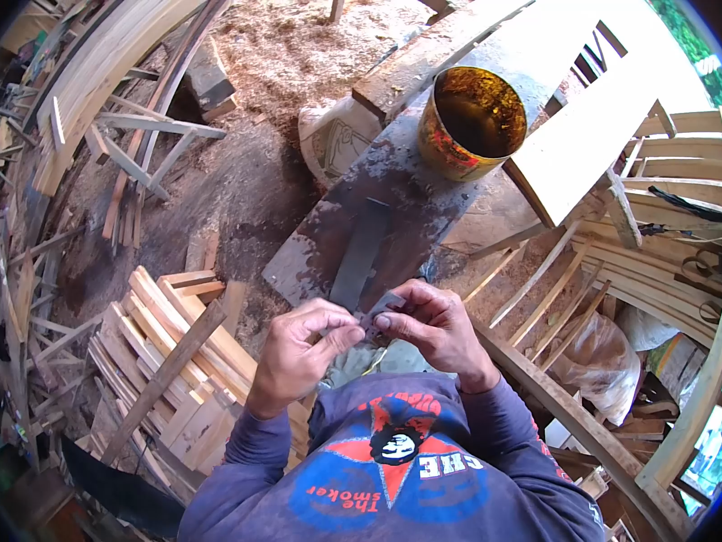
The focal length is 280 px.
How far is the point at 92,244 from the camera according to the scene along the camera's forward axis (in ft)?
4.144

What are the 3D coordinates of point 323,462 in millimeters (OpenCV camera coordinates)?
(-42, 225, 268)

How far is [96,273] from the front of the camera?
4.165ft

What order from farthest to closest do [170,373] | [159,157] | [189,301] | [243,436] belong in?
[159,157]
[189,301]
[170,373]
[243,436]

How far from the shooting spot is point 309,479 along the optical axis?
24.1 cm

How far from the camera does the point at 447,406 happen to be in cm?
44.2

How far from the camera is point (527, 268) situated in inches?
52.78

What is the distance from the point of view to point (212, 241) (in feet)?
4.301

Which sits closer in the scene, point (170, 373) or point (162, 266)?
point (170, 373)

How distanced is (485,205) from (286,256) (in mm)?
1198

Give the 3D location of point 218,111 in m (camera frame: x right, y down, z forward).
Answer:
(-0.769, -0.876, 1.184)

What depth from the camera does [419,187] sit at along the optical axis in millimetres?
493

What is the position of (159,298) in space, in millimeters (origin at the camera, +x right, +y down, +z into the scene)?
(-766, 102, 849)

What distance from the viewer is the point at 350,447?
305 millimetres

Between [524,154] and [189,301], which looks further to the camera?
[189,301]

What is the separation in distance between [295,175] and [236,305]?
0.735 metres

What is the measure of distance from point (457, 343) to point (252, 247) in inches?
50.23

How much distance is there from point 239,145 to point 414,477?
1.587 meters

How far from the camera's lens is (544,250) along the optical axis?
52.98 inches

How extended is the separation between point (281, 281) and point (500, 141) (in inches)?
19.45

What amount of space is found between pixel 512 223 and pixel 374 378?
4.114 feet

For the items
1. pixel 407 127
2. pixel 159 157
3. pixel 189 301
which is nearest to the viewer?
pixel 407 127
